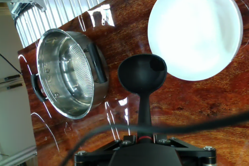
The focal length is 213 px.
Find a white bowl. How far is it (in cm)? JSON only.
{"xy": [196, 34], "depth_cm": 46.8}
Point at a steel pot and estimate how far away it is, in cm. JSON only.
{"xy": [67, 71], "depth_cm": 77.1}
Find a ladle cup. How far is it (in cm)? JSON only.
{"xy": [141, 73], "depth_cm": 31.6}
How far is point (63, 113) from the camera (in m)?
0.710
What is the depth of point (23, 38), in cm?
93.0
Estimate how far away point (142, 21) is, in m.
0.557
